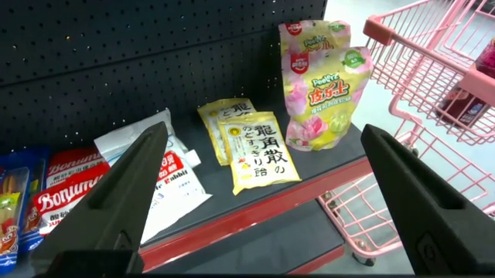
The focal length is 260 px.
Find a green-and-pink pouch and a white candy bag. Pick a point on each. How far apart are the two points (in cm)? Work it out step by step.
Green-and-pink pouch: at (321, 85), depth ≈ 46.1 cm
White candy bag: at (174, 174), depth ≈ 45.5 cm
Gap across the image ≈ 30.8 cm
Depth gap = 46.1 - 45.5 = 0.6 cm
Straight-line distance = √(gap across the image² + depth gap²) = √(30.8² + 0.6²) = 30.8 cm
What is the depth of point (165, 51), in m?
0.51
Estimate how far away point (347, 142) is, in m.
0.56
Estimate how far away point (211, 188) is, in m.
0.48
